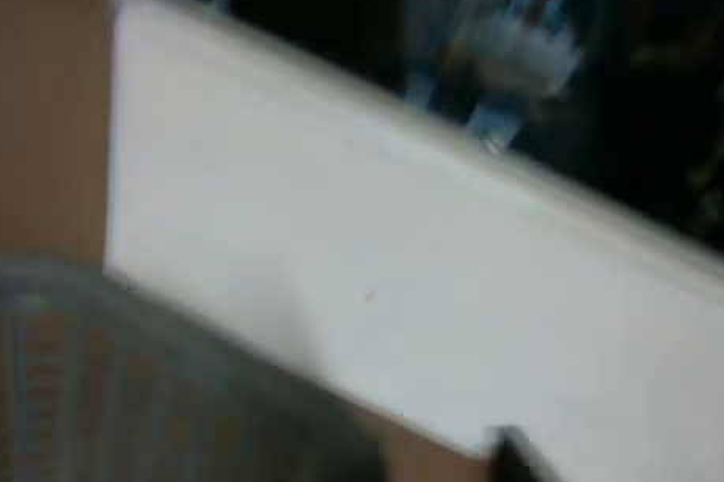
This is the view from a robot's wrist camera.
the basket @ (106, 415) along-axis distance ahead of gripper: 9.3 in
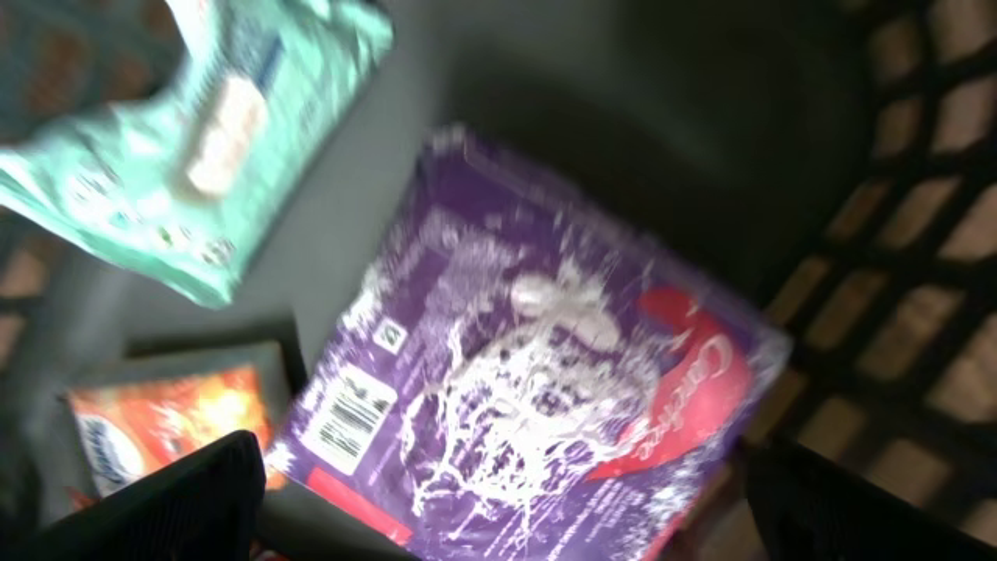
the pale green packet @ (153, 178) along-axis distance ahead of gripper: 3.3 in
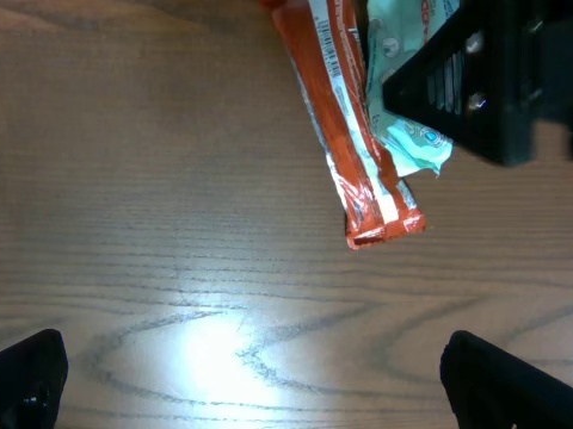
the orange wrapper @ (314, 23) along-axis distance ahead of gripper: 6.6 in
